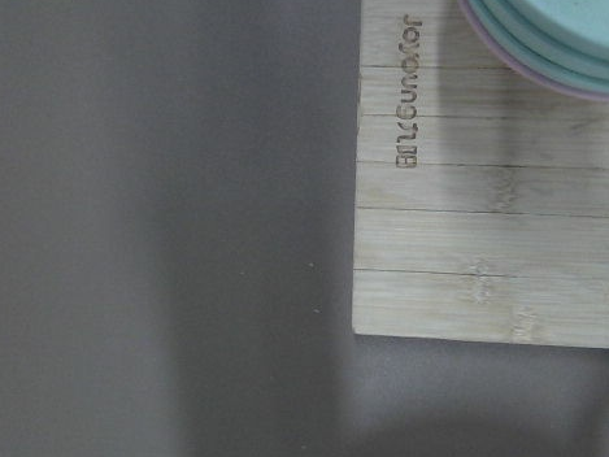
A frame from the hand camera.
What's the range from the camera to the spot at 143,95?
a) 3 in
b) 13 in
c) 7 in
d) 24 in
b) 13 in
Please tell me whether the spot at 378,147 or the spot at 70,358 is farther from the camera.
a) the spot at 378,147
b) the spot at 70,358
b) the spot at 70,358
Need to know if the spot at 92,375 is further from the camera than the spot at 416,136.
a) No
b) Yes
b) Yes
